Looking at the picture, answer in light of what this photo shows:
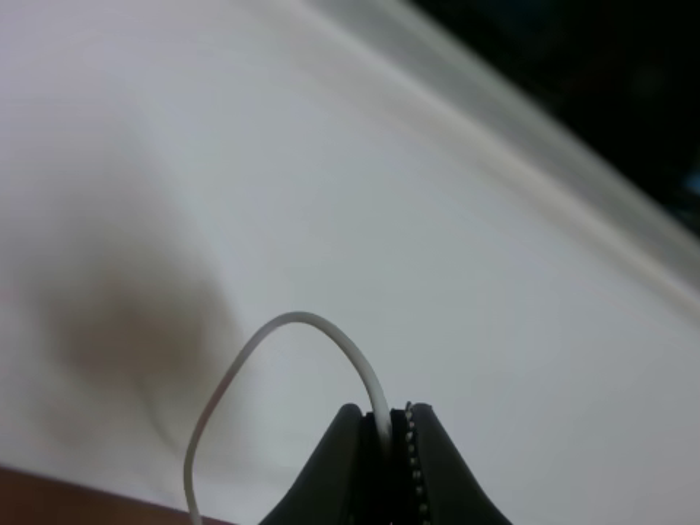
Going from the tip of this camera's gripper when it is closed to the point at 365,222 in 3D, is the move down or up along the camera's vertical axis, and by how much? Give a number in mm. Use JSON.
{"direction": "up", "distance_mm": 52}

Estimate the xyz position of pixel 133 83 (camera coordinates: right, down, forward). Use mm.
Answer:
(-80, -67, 183)

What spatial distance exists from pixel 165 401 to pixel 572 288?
0.244 m

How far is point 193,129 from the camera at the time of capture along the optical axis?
192 millimetres

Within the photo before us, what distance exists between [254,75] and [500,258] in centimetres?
13.3

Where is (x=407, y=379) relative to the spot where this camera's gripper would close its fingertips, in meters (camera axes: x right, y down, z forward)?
(0.026, 0.033, 0.172)

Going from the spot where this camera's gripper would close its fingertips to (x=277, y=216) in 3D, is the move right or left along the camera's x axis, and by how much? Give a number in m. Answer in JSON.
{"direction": "left", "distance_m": 0.038}

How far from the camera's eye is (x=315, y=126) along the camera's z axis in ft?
0.614

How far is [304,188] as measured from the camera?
204mm

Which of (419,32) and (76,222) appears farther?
(76,222)

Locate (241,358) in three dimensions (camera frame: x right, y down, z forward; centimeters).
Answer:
(-5.9, 5.2, 26.3)

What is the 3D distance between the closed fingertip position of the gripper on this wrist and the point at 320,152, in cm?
12.8

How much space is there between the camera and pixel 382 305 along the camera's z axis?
234mm

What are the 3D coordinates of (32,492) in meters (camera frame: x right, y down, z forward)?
(-0.216, 0.157, 0.339)

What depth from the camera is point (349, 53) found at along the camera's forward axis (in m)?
0.174

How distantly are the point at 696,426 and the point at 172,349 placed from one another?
328mm

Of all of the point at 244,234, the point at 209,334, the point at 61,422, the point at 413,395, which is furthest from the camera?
the point at 61,422

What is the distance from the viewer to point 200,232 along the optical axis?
0.725 feet

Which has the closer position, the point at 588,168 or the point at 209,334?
the point at 588,168

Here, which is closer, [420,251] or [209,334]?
[420,251]

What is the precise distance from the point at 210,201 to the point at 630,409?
0.892 feet

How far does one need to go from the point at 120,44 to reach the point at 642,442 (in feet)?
1.193

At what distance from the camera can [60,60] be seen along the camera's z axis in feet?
0.589

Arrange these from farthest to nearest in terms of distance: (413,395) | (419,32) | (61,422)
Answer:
(61,422) → (413,395) → (419,32)

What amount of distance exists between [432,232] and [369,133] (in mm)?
54

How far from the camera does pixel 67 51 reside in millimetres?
178

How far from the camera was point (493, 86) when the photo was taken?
0.211m
